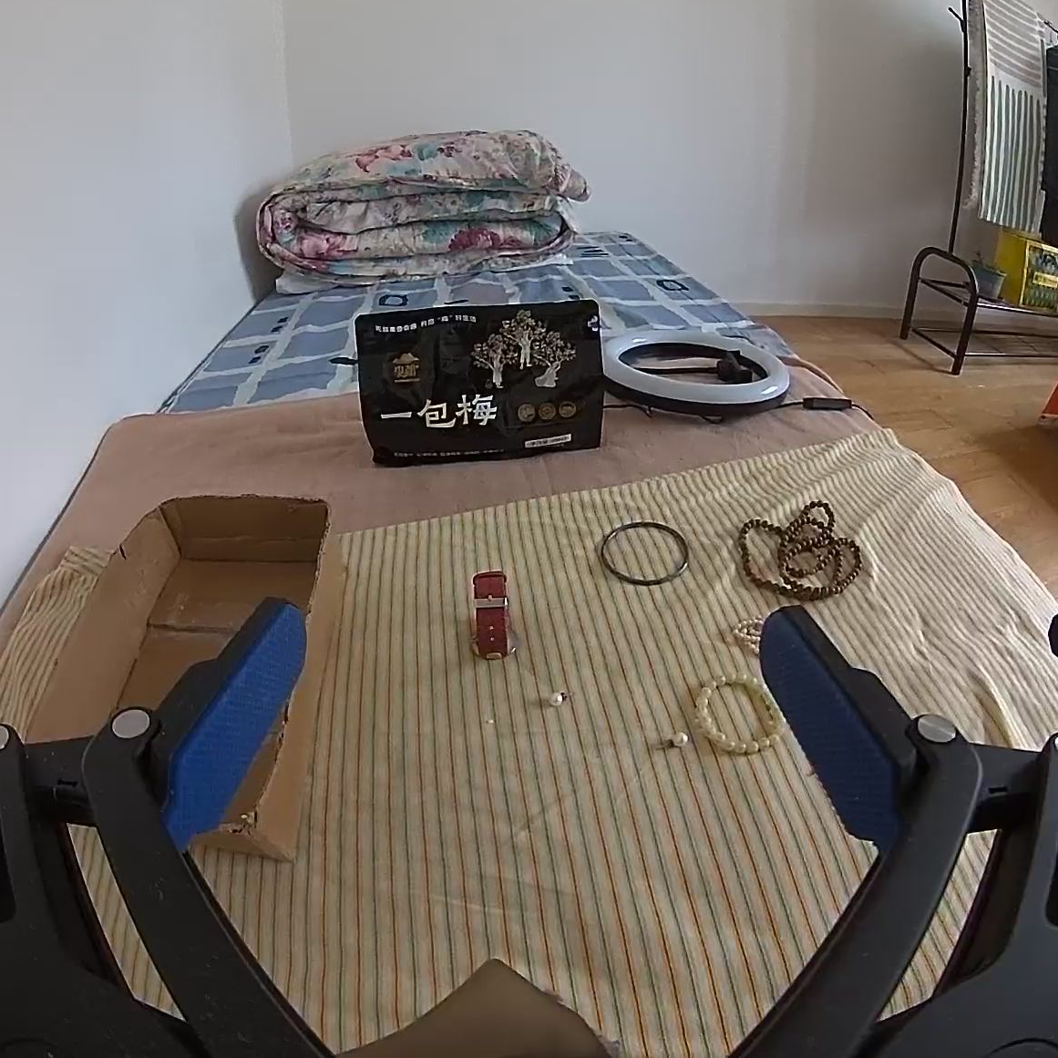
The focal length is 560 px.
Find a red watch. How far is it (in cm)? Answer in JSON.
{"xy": [493, 626], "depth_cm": 32.4}
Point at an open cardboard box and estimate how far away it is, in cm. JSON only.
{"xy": [224, 594], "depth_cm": 38.4}
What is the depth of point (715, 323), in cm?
93.3
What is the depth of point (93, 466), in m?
0.536
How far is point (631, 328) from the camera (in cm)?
91.2
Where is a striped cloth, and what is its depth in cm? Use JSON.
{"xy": [525, 831], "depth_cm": 24.8}
